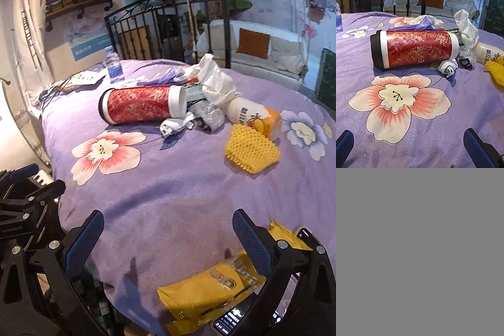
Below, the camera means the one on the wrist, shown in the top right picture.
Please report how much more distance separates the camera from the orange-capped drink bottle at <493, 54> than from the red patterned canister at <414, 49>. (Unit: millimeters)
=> 76
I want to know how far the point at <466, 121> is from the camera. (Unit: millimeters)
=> 195
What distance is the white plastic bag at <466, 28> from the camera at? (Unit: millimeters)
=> 317
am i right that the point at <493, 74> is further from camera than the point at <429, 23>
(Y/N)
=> N
